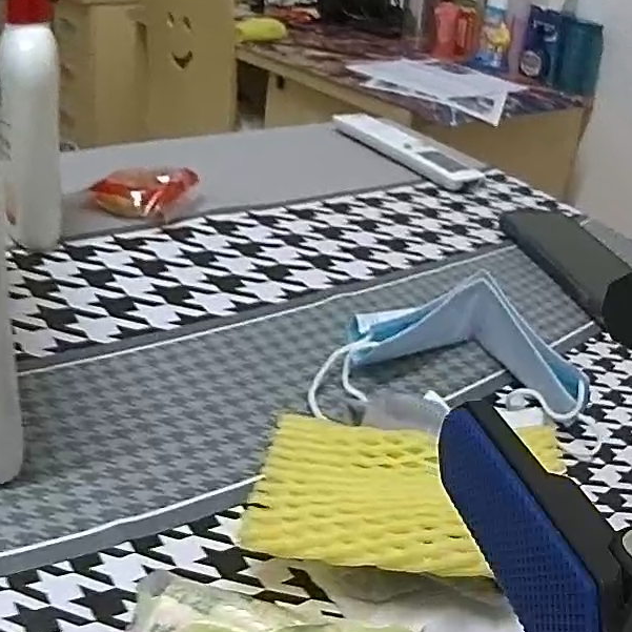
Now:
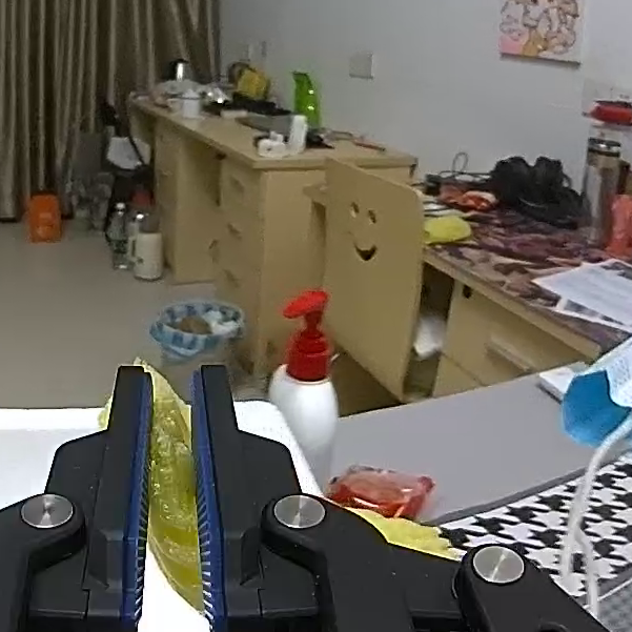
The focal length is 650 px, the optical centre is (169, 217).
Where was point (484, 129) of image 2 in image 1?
out of view
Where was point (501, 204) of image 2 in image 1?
[324, 18]
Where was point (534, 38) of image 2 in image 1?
out of view
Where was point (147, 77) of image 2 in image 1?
out of view
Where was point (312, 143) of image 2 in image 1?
out of view
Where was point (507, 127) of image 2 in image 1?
out of view
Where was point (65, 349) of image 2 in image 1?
out of view
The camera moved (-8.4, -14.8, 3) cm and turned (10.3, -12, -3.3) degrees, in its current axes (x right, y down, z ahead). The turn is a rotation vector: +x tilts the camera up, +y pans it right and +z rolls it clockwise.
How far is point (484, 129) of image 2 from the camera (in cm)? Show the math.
Same point in image 1: out of view, so can't triangulate
Depth ≈ 168.9 cm
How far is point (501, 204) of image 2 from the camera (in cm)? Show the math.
Same point in image 1: (324, 18)
Lens distortion: too large to triangulate
Depth ≈ 137.6 cm
